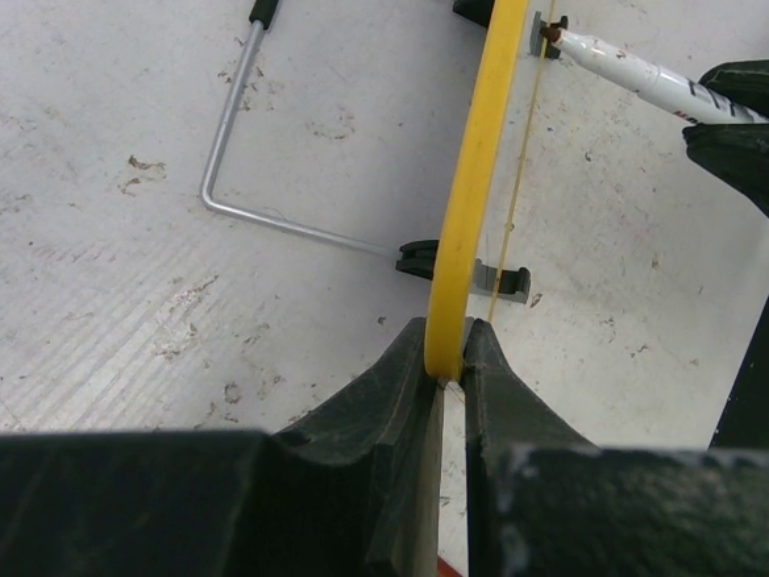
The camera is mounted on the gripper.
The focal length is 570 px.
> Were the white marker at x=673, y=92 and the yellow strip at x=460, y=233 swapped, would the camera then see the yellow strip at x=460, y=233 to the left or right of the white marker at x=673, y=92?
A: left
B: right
B
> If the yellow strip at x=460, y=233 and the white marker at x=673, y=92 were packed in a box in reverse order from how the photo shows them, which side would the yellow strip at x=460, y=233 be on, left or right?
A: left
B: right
B
